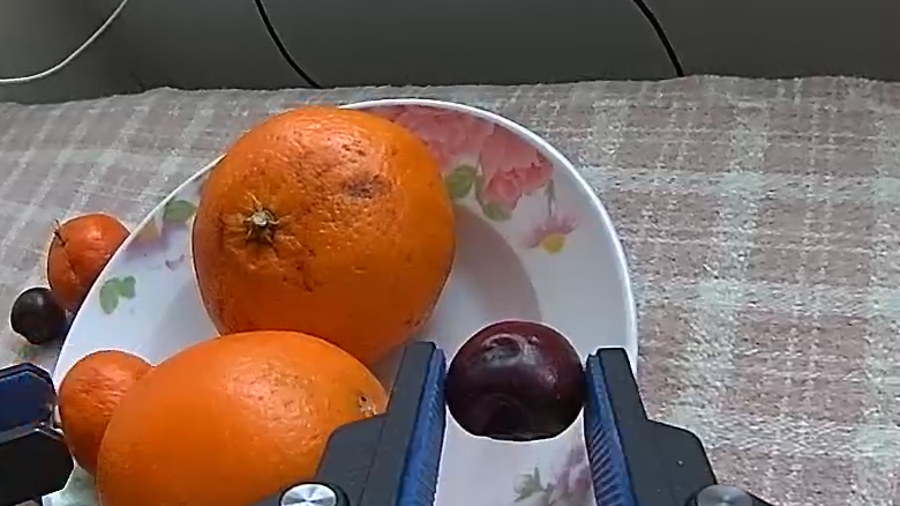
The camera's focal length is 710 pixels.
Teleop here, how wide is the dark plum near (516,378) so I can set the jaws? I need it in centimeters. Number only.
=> 2.3
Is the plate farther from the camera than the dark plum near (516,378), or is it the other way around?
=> plate
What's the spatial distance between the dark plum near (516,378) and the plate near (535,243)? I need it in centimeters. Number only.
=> 7.5
